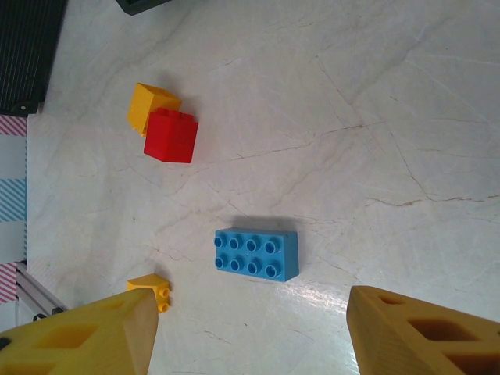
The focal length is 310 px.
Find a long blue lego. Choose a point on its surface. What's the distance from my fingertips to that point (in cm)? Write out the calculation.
Where the fingertips would meet: pixel (251, 304), depth ≈ 9.3 cm
Long blue lego: pixel (257, 253), depth ≈ 21.8 cm
Forward = object depth − fingertip depth = 21.8 − 9.3 = 12.5 cm
Right of the fingertips ≈ 0.6 cm
Down from the fingertips ≈ 1.1 cm
Straight-line distance = √(forward² + right² + down²) = √(12.5² + 0.6² + 1.1²) = 12.6 cm
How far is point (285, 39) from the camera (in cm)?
22.0
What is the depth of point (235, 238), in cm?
22.5
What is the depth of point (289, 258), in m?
0.211
